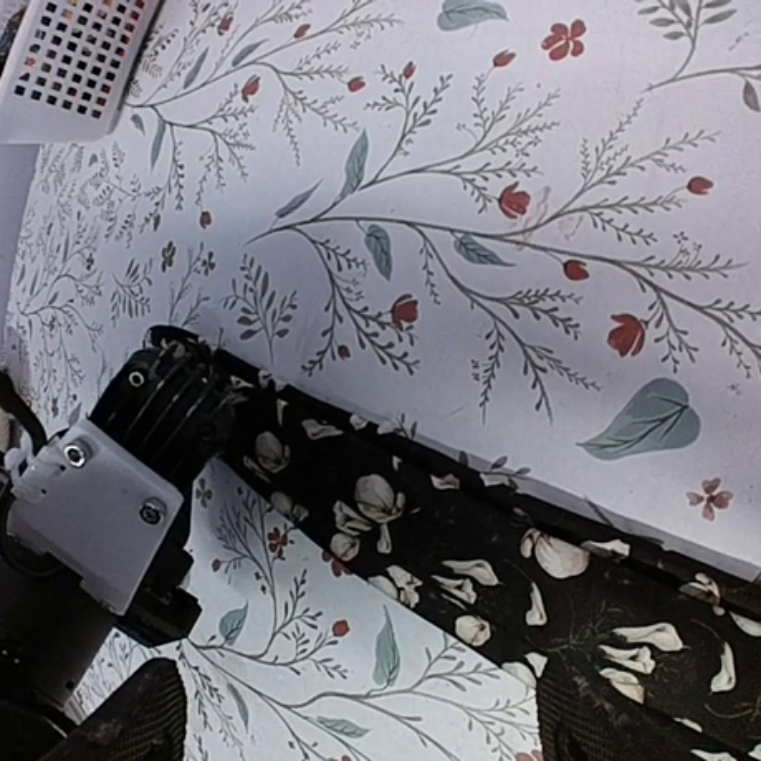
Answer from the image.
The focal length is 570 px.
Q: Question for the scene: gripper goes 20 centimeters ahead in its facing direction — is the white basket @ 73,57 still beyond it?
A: Yes
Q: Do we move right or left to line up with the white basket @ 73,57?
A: My answer: left.
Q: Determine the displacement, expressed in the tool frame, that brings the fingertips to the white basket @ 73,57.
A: Move 19.9 centimeters to the left, 16.8 centimeters up and 32.9 centimeters forward.
